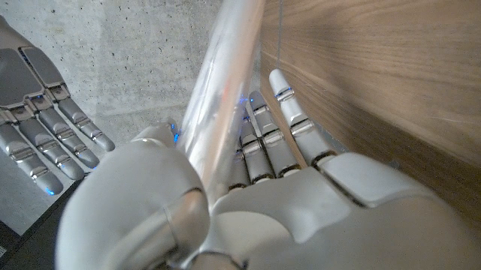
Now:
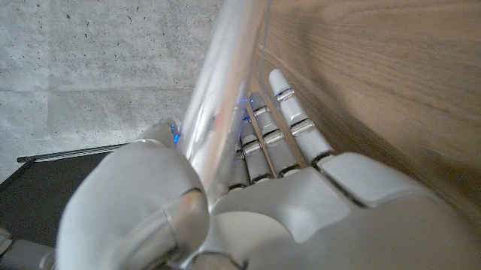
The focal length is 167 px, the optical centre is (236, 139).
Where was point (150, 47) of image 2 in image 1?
[177, 71]
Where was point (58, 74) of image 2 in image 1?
[104, 102]
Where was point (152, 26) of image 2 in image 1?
[178, 53]
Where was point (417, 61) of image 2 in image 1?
[416, 46]
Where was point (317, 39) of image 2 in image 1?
[327, 42]
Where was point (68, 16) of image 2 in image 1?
[113, 54]
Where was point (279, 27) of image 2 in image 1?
[291, 38]
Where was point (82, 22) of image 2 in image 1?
[123, 57]
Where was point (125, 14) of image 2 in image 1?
[157, 46]
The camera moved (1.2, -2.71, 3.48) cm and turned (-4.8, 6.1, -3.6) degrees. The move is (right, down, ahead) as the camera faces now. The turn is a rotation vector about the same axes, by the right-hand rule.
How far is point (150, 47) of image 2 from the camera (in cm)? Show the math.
Same point in image 1: (177, 71)
Lens distortion: small, but non-square pixels can throw off triangulation
Depth by eye ≈ 61.6 cm
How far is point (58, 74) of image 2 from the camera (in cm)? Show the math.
Same point in image 1: (104, 102)
Lens distortion: small, but non-square pixels can throw off triangulation
Depth by eye ≈ 60.6 cm
